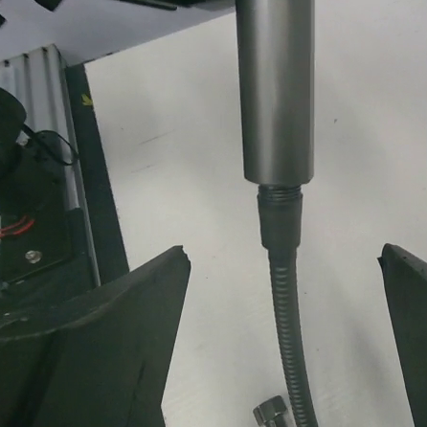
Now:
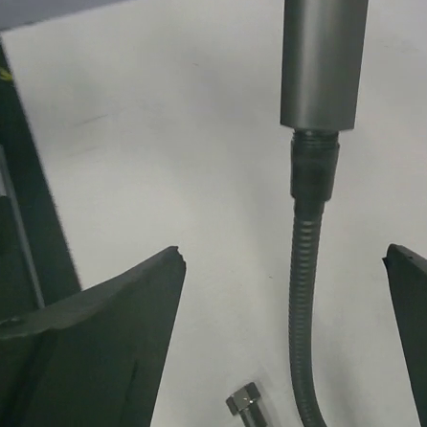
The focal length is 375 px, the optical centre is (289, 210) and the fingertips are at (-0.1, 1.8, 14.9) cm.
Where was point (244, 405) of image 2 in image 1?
[269, 417]
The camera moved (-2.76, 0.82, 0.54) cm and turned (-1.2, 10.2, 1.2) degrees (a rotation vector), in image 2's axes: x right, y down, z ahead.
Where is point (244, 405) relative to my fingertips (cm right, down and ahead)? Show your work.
Match in image 1: (269, 417)
Lens distortion: small
Corrected for the turn = (269, 417) rotated by (1.2, -10.2, -1.2) degrees = (206, 413)
Parallax in x = 206 - 244 = -38 px
Pixels from centre = 206 - 289 = -83 px
Depth = (focal length · move right - pixels from centre · move ahead) / parallax = (375 · (-2.76) - (-83) · 0.54) / (-38) = (-1035 - (-44.82)) / (-38) = -990.18 / (-38) = 26.1 cm
Right of the camera = (x - centre x) · depth / focal length = (244 - 289) · 26.1 / 375 = -3.1 cm
Down from the camera = (y - centre y) · depth / focal length = (405 - 210) · 26.1 / 375 = 13.6 cm
From the fingertips = (right, down, depth) - fingertips = (-3.1, 13.6, 26.1) - (-0.1, 1.8, 14.9) = (-3.0, 11.8, 11.2) cm
If I closed now, would that point be between the fingertips? no
